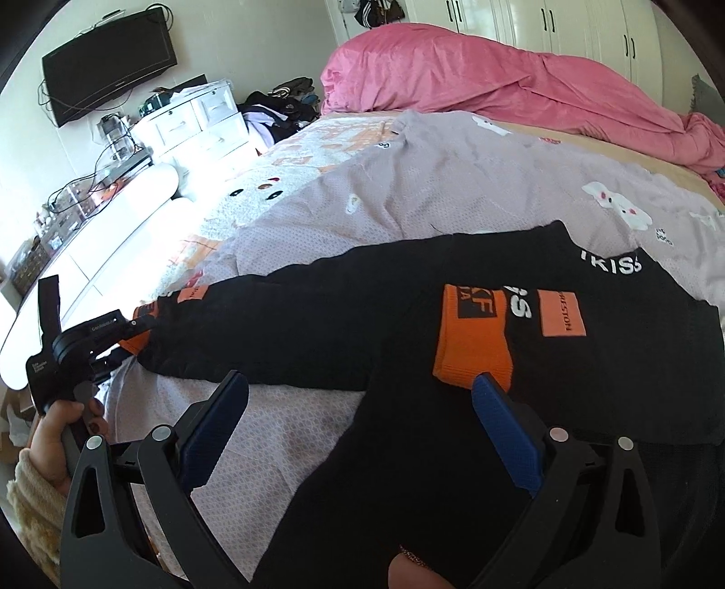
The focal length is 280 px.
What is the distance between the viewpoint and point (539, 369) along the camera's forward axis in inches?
5.98

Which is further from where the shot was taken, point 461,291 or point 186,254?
point 186,254

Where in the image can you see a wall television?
(109, 59)

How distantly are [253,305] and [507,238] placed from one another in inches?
10.15

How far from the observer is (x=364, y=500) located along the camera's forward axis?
12.7 cm

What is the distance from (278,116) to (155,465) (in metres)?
1.878

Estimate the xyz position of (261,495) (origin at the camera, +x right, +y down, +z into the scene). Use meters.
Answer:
(-0.065, 0.129, 0.140)

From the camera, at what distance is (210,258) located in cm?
35.5

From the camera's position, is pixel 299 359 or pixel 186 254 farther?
pixel 186 254

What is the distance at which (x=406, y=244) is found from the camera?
0.885ft

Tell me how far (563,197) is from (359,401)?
0.376 metres

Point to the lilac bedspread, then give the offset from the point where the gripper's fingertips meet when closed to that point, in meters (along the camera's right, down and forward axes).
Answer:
[453,181], offset (0.127, -0.195, 0.213)

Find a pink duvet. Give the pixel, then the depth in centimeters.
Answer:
[499,77], 53.3 centimeters

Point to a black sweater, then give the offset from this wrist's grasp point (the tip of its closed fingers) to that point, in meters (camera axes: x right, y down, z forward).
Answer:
[317, 326], offset (-0.035, -0.014, 0.089)

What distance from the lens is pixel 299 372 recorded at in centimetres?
19.6

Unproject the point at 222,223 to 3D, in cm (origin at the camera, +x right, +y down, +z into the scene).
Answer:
(-23.6, -12.8, 42.2)

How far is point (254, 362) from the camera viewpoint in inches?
8.21

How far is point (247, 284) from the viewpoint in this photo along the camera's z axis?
0.924 ft

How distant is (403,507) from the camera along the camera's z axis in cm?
12.2

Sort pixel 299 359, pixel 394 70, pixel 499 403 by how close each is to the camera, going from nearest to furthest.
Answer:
1. pixel 499 403
2. pixel 299 359
3. pixel 394 70

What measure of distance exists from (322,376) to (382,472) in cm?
8.1
